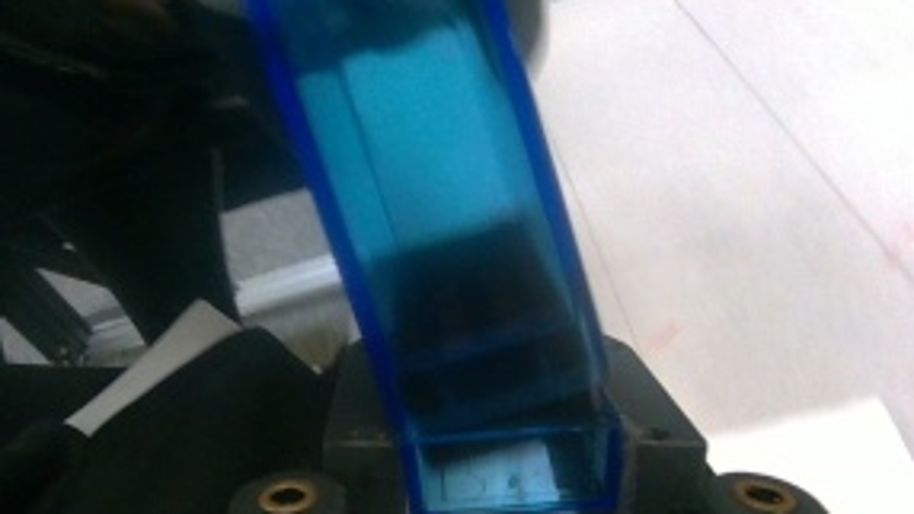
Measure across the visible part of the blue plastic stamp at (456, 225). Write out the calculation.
True size ≈ 2.6 cm
Opposite edges: (339, 263), (558, 193)
Size in the image = √((558 − 339)² + (263 − 193)²) = 230 px
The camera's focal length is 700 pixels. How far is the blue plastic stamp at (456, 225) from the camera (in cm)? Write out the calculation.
Distance from the camera = focal length × true size ÷ size in the image = 700 × 2.6 ÷ 230 = 7.9 cm
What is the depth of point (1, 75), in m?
0.271
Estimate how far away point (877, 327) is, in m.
0.220
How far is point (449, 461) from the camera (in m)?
0.082
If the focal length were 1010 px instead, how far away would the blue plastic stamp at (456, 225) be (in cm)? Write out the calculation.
Distance from the camera = focal length × true size ÷ size in the image = 1010 × 2.6 ÷ 230 = 11.4 cm
